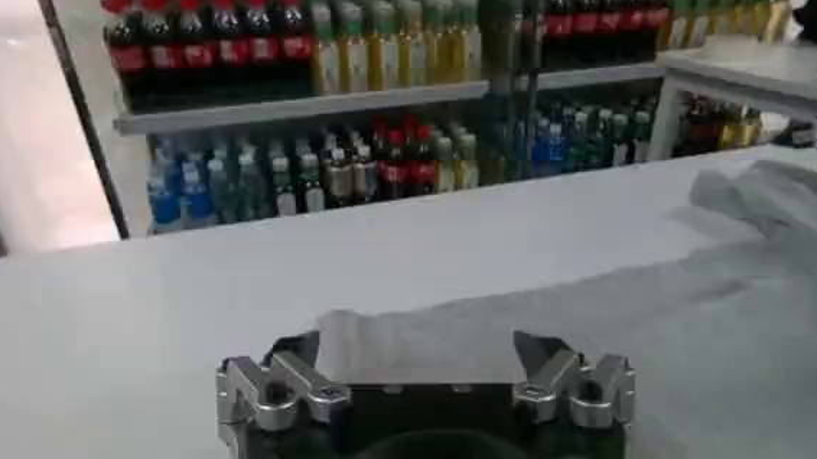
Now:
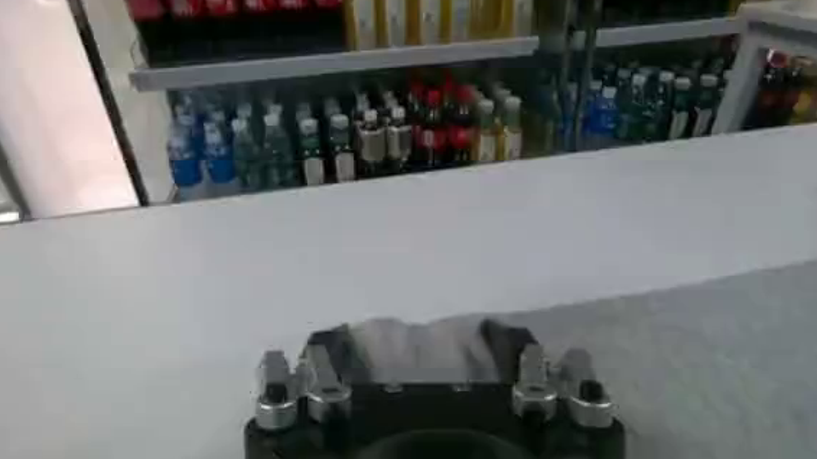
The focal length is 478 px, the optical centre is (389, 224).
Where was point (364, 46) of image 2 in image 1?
[331, 92]
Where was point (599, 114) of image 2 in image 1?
[547, 148]
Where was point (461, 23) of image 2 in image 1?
[418, 71]
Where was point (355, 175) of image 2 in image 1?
[325, 208]
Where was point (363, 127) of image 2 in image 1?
[331, 165]
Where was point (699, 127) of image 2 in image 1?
[638, 156]
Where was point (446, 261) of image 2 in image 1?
[380, 266]
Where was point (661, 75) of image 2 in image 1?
[601, 113]
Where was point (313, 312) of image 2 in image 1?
[276, 305]
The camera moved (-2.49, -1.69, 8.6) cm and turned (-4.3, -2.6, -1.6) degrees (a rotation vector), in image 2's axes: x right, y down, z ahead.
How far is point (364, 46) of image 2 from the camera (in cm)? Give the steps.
Same point in image 1: (331, 92)
Lens distortion: small
Corrected for the turn = (331, 92) rotated by (4.3, 2.6, 1.6) degrees = (356, 52)
Disparity in x = 356 − 364 = -8 px, too small to triangulate
Estimated depth ≈ 104.0 cm
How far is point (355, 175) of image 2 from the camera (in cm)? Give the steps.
Same point in image 1: (325, 208)
Lens distortion: small
Corrected for the turn = (325, 208) rotated by (4.3, 2.6, 1.6) degrees = (348, 171)
Disparity in x = 348 − 355 = -7 px, too small to triangulate
Estimated depth ≈ 119.5 cm
